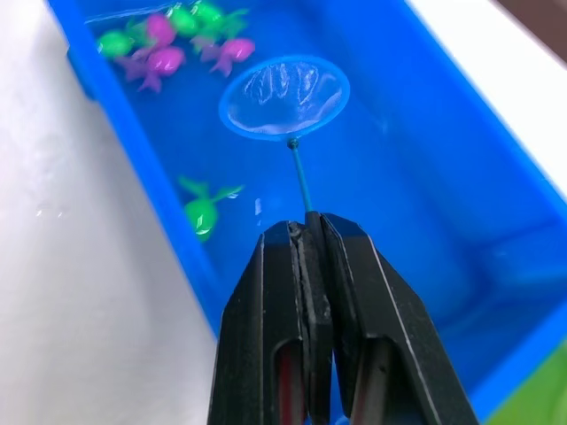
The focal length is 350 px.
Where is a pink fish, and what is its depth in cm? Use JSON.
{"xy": [164, 61], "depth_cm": 21.8}
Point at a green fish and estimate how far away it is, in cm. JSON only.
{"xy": [201, 212], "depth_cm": 18.5}
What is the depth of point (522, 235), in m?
0.198
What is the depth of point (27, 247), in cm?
19.0
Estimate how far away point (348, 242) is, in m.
0.073
